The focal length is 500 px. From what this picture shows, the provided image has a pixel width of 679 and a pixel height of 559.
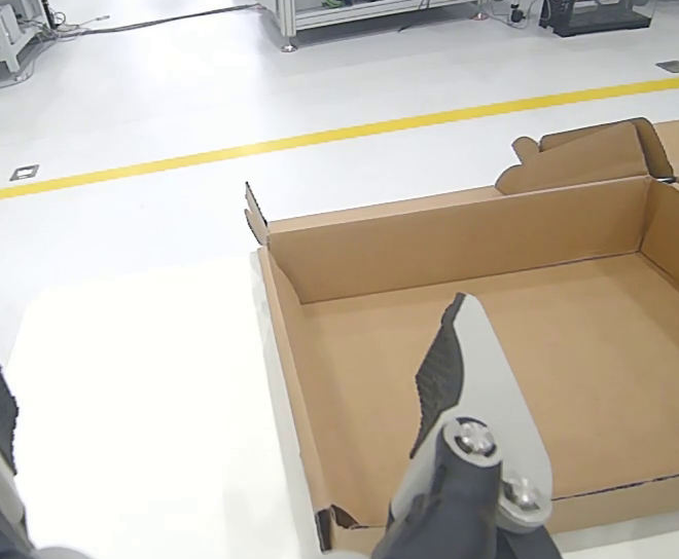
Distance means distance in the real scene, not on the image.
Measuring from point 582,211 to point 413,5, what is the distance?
2.956 metres

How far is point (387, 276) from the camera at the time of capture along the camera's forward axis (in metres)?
0.436

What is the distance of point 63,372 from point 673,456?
414 mm

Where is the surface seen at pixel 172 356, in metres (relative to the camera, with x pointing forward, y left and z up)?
(0.383, 0.132, -0.063)

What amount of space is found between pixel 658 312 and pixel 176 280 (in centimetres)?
38.1

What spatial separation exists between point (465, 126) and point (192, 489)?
81.21 inches

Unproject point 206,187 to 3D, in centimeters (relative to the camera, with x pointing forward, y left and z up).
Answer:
(185.0, 50.0, 35.7)

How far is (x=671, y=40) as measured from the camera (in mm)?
2767

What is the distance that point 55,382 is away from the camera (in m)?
0.356

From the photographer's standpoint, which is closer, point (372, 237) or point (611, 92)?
point (372, 237)

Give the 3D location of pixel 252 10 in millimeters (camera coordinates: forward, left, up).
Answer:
(3554, 608, 1992)

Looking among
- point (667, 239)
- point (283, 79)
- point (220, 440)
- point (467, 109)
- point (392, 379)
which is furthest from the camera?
point (283, 79)

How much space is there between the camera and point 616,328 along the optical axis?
412mm

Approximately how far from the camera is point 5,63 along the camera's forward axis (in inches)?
110.39

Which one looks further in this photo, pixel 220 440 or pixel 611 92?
pixel 611 92

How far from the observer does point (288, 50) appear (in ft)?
9.472

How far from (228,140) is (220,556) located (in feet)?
6.657

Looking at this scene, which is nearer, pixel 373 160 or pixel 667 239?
pixel 667 239

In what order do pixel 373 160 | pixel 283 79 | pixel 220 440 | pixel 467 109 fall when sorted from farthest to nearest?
pixel 283 79 → pixel 467 109 → pixel 373 160 → pixel 220 440

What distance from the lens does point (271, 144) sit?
2076 millimetres

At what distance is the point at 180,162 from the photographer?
1991 mm

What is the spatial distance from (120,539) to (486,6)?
3.563m

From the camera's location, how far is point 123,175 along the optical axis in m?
1.927
